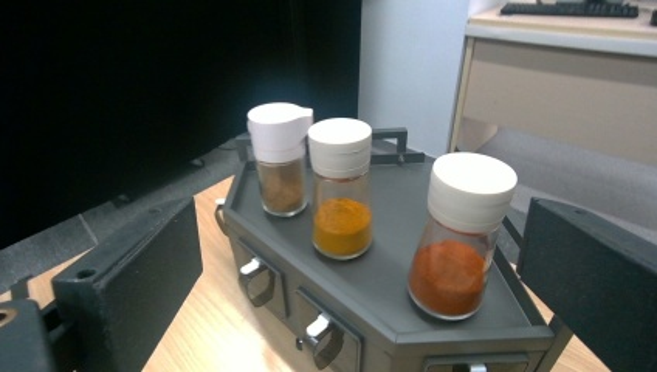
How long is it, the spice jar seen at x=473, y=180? 0.144 m
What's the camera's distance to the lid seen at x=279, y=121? 0.368 m
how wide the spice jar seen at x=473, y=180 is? 0.052 m
